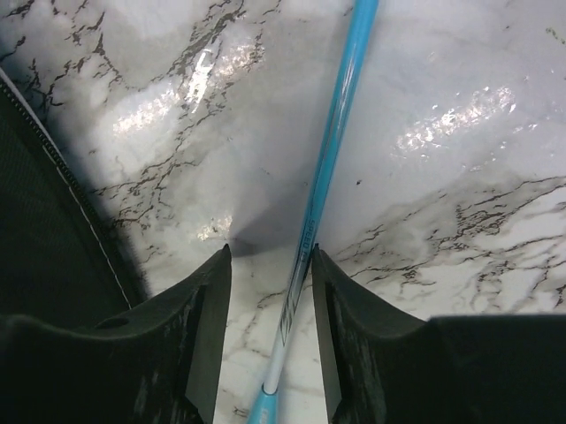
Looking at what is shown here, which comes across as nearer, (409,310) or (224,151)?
(224,151)

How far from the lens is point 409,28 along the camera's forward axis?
109mm

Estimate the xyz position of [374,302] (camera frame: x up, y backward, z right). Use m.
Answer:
(-0.023, -0.090, 0.023)

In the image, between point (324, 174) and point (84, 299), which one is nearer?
point (324, 174)

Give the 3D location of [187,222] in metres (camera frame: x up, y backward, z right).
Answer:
(-0.004, -0.152, -0.043)

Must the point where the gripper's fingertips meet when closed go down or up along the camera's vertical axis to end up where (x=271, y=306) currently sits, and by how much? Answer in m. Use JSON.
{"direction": "down", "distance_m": 0.025}

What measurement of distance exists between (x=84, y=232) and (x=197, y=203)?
0.177 feet

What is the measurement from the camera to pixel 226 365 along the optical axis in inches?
7.53

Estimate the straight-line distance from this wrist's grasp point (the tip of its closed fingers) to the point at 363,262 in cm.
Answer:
4.0

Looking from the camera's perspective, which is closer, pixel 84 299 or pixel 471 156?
pixel 471 156

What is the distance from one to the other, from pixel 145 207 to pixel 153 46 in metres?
0.07

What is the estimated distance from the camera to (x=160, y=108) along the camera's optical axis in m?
0.13

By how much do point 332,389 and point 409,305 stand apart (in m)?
0.09

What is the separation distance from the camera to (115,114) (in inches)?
5.24

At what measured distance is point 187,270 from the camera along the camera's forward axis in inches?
6.45

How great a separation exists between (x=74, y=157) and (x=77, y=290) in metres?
0.06

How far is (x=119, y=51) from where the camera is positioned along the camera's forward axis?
0.12m

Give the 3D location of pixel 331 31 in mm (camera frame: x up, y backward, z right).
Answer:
(59, -112, 15)

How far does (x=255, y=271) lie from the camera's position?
0.523 ft

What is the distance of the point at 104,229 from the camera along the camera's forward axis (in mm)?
159

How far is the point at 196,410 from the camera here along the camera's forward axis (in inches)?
3.36

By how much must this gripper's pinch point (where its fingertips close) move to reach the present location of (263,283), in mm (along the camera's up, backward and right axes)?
(-13, -13, -4)

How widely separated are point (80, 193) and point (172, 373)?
0.366ft

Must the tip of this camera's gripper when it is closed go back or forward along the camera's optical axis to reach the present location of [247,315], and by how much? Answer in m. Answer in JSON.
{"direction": "forward", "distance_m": 0.024}

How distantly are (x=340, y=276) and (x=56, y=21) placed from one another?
0.13 m
